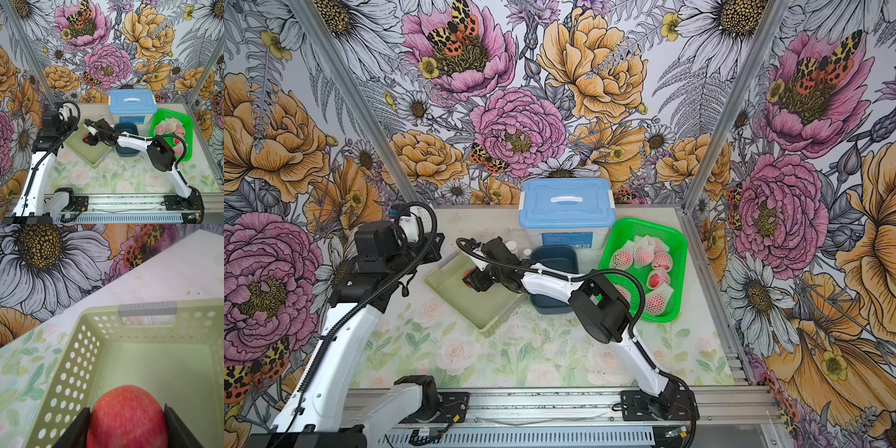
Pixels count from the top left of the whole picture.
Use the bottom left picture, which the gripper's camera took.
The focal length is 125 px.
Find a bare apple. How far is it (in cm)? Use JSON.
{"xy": [127, 417], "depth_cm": 7.3}
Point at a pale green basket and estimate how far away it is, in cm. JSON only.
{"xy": [76, 371], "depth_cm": 19.1}
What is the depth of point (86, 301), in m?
0.35
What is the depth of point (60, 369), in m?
0.17
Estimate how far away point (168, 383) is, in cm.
19.1
